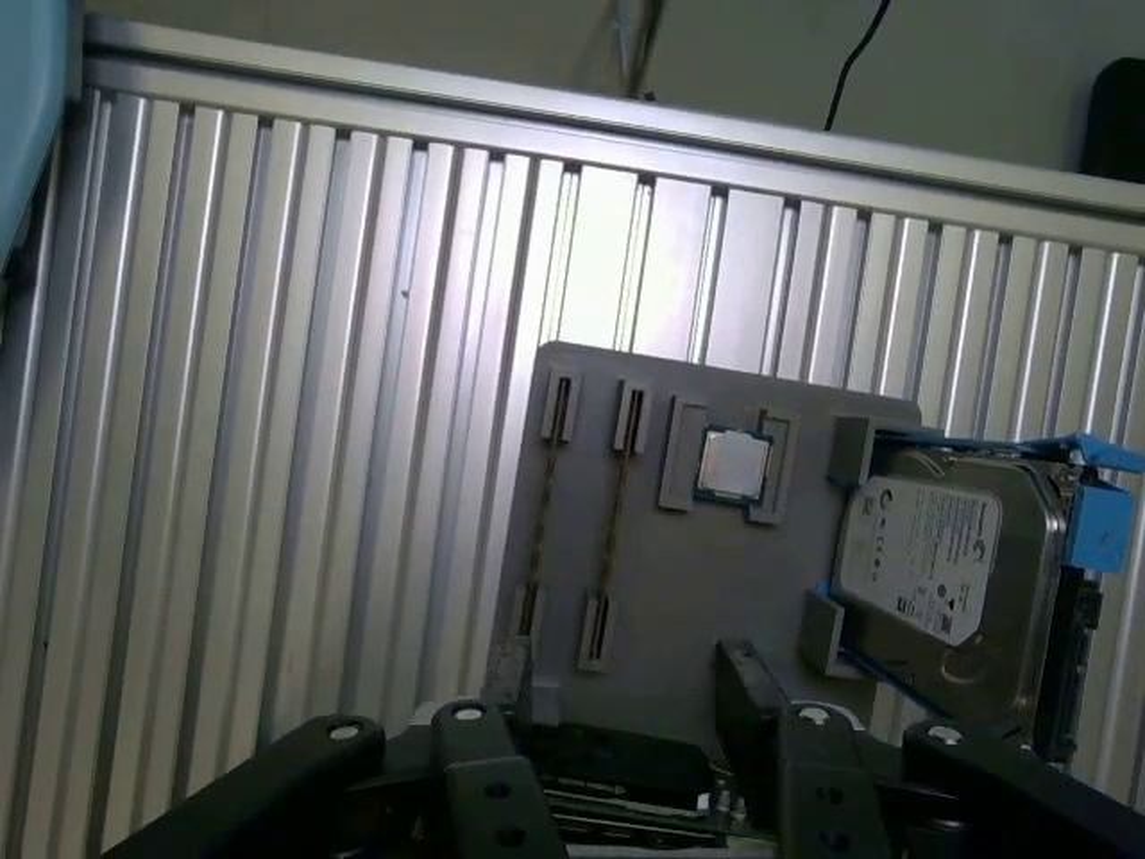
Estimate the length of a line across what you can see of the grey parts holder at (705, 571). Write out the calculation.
True size ≈ 16.8 cm
Opposite edges: (510, 525), (826, 578)
Size in the image = √((826 - 510)² + (578 - 525)²) = 320 px
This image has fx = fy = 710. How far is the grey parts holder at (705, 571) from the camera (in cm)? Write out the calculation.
Depth = focal length · true size / size in the image = 710 · 16.8 / 320 = 37.3 cm
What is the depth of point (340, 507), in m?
0.366
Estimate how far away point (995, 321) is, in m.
0.382
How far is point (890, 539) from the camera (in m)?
0.318
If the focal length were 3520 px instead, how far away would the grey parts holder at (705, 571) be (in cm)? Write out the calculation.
Depth = focal length · true size / size in the image = 3520 · 16.8 / 320 = 184.8 cm
